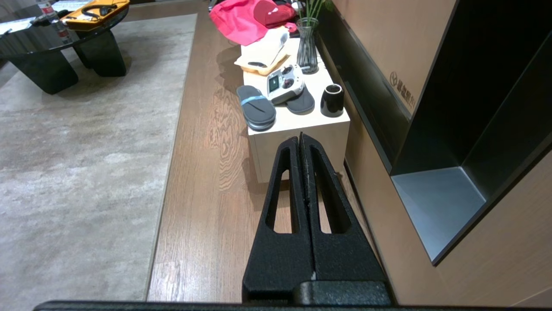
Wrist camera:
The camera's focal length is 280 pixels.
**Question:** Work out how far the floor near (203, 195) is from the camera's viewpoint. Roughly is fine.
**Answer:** 132cm

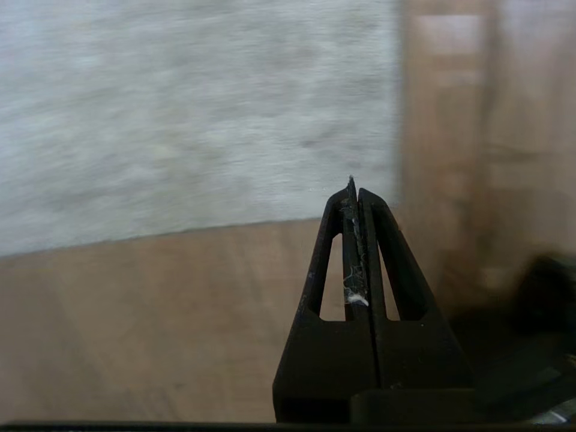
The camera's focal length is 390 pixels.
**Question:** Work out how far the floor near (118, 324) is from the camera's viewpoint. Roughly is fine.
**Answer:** 60cm

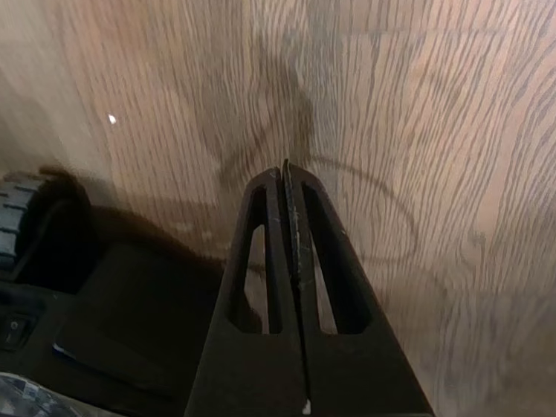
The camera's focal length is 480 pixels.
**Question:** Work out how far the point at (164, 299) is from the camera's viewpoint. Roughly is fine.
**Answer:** 48cm

